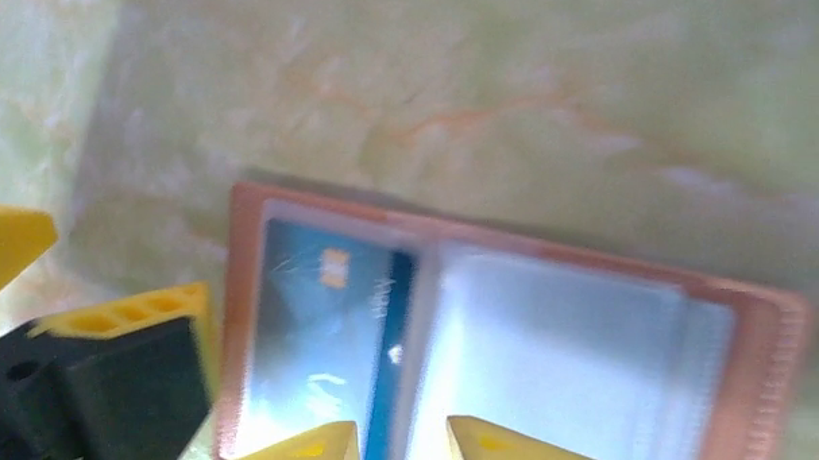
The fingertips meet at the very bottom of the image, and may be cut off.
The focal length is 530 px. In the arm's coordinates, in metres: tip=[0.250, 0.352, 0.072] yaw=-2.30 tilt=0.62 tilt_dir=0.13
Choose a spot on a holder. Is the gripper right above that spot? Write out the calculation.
Holder: pixel (752, 385)
Where the gripper would land: (492, 366)
Offset right in the image ≈ 0.058 m
Offset up in the image ≈ 0.000 m
Image right, in the arm's axes = (cos(yaw), sin(yaw)) = (cos(-2.30), sin(-2.30)) = (-0.666, -0.746)
Image up, in the arm's axes = (-sin(yaw), cos(yaw)) = (0.746, -0.666)
Move = offset right × image right + offset up × image up = 0.058 × (-0.666, -0.746) + 0.000 × (0.746, -0.666) = (-0.039, -0.043) m
Goal = tip + move = (0.250, 0.352) + (-0.039, -0.043) = (0.211, 0.309) m
Distance to move = √((-0.039)² + (-0.043)²) = 0.058 m
Lined up (within 0.02 m)? 0.058 ≥ 0.02, so no
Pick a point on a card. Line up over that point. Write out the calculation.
Card: pixel (327, 319)
Where the gripper would land: (492, 366)
Offset right in the image ≈ -0.051 m
Offset up in the image ≈ 0.009 m
Image right, in the arm's axes = (cos(yaw), sin(yaw)) = (cos(-2.30), sin(-2.30)) = (-0.666, -0.746)
Image up, in the arm's axes = (-sin(yaw), cos(yaw)) = (0.746, -0.666)
Move = offset right × image right + offset up × image up = -0.051 × (-0.666, -0.746) + 0.009 × (0.746, -0.666) = (0.041, 0.032) m
Goal = tip + move = (0.250, 0.352) + (0.041, 0.032) = (0.291, 0.384) m
Distance to move = √(0.041² + 0.032²) = 0.052 m
Lined up before moving (within 0.02 m)? 0.052 ≥ 0.02, so no
